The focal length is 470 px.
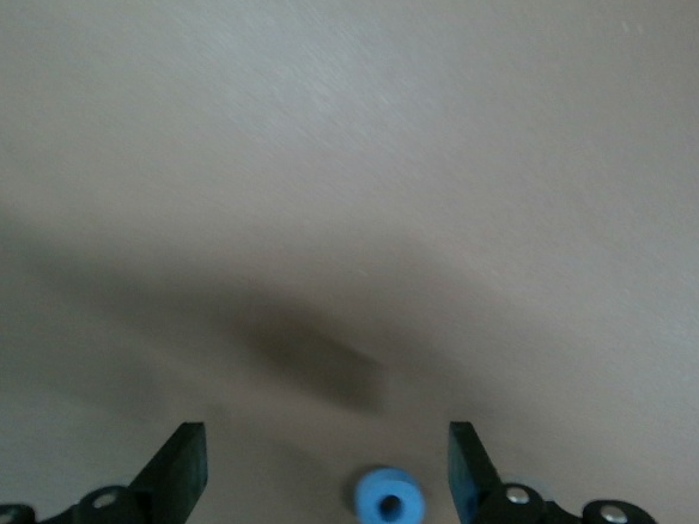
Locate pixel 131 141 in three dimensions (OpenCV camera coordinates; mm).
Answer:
(-73, -40, 156)

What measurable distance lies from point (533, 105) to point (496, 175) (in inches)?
1.05

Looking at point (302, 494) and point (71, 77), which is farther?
point (302, 494)

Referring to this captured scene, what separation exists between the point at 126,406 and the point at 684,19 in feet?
0.785

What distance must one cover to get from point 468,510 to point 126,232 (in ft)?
0.455

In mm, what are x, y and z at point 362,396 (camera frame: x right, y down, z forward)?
(5, 50, 174)

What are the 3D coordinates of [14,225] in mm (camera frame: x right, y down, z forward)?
(-115, -12, 159)

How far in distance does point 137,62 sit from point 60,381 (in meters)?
0.116

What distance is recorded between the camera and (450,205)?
0.163m

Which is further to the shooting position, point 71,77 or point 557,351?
point 557,351

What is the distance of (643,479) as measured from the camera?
0.183 metres

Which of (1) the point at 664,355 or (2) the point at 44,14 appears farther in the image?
(1) the point at 664,355

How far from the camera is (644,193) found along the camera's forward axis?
16.4cm

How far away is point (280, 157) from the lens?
0.520ft

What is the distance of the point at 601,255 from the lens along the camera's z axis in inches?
6.59

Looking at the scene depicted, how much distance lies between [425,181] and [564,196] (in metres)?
0.050

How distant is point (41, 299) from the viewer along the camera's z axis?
164mm

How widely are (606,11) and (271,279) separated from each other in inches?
5.78

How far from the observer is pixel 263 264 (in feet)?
0.539

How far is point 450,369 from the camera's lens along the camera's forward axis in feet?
0.567

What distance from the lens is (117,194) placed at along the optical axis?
0.159 meters
